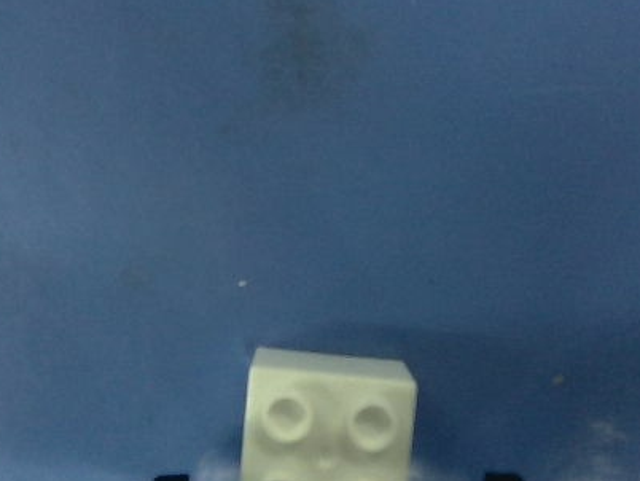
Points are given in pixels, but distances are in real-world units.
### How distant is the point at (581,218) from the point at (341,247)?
My estimate is 5.2 centimeters.

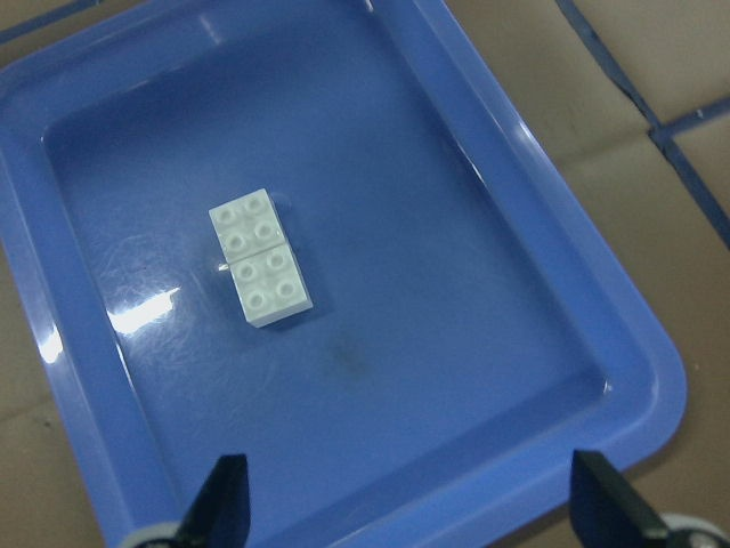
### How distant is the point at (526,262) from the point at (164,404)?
My estimate is 21.1 centimeters.

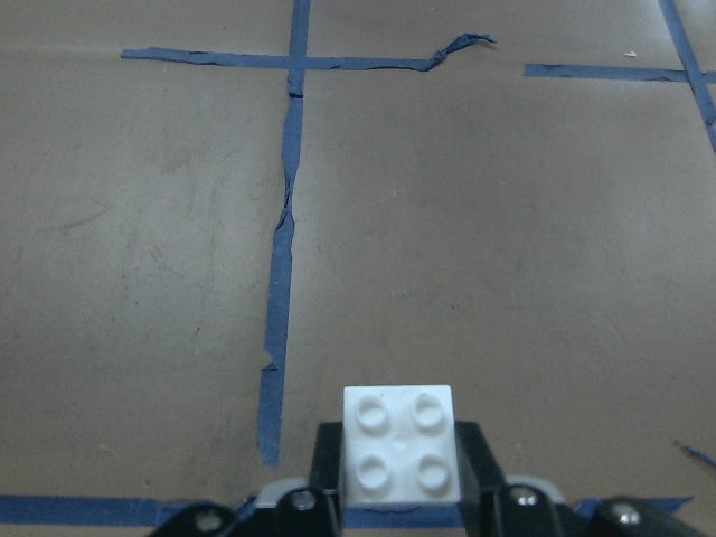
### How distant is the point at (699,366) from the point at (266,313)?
My estimate is 20.0 centimeters.

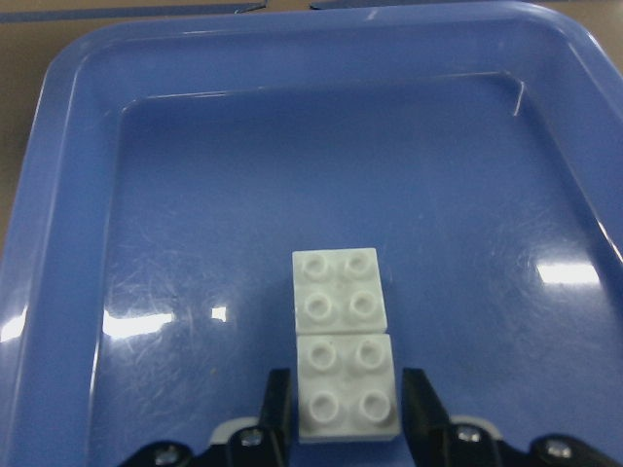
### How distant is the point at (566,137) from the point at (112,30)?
My estimate is 23.1 centimeters.

